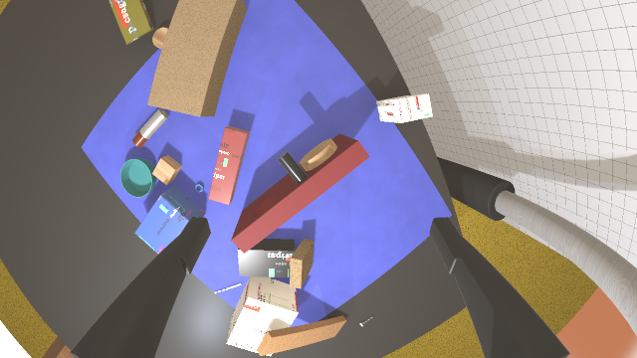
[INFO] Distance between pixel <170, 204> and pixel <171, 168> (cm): 5.5
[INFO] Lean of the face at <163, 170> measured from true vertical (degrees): 90
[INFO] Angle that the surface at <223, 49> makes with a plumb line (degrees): 1
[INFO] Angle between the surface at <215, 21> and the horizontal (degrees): 0
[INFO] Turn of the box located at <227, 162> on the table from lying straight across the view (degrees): 72
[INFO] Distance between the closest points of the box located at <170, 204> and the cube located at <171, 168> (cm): 0.7
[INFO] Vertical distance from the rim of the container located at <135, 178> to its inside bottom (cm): 2.3
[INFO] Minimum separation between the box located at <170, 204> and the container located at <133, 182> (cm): 2.4
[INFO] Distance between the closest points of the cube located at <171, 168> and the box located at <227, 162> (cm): 6.1
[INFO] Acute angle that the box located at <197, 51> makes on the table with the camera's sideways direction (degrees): 74
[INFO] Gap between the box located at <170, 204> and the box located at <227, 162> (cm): 3.6
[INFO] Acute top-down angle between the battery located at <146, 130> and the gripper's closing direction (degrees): 38
